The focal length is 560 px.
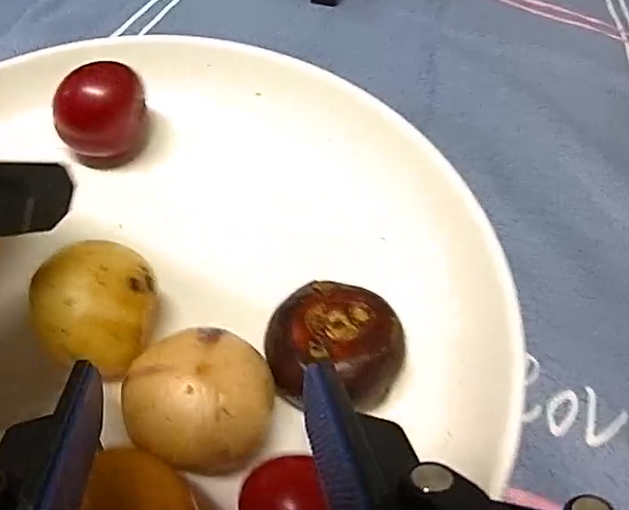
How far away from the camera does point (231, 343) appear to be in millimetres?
143

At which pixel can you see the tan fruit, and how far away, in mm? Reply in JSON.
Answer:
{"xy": [199, 402], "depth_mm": 131}

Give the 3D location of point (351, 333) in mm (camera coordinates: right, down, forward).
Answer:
(11, 22, 156)

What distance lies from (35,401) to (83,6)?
253 millimetres

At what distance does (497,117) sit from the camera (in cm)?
26.3

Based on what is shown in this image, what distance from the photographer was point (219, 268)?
18.9cm

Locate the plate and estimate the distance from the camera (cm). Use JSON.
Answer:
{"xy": [396, 186], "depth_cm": 20.0}

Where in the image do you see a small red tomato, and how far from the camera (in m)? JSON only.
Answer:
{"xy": [288, 507], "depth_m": 0.124}

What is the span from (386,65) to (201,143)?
123mm

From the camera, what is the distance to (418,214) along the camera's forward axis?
19.4 cm

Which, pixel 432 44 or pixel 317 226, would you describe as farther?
pixel 432 44

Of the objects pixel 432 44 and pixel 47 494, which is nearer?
pixel 47 494

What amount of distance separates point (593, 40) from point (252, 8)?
230 millimetres

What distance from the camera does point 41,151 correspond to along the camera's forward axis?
20.7 cm

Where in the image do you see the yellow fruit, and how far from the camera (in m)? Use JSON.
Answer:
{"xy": [94, 307], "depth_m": 0.147}

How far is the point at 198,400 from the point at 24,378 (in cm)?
6.7

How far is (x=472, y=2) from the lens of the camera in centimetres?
33.6

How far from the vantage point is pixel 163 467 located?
12.3 cm

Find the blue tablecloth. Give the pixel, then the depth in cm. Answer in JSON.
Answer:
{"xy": [622, 186], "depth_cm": 24.2}

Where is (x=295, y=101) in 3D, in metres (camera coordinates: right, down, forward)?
(-0.007, -0.063, 0.221)

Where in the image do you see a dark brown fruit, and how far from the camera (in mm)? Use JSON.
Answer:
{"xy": [335, 339], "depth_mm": 155}

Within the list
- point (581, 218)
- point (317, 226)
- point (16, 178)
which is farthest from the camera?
point (581, 218)

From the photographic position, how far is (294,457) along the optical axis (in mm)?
134
